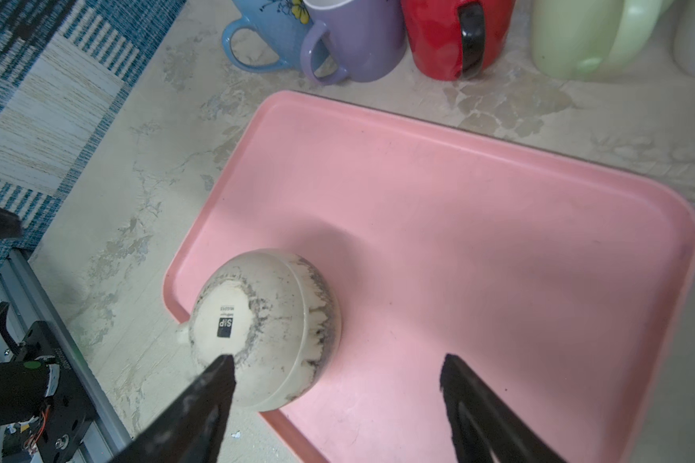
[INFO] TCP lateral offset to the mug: left: 0.04m
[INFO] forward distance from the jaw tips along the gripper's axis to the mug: 0.05m
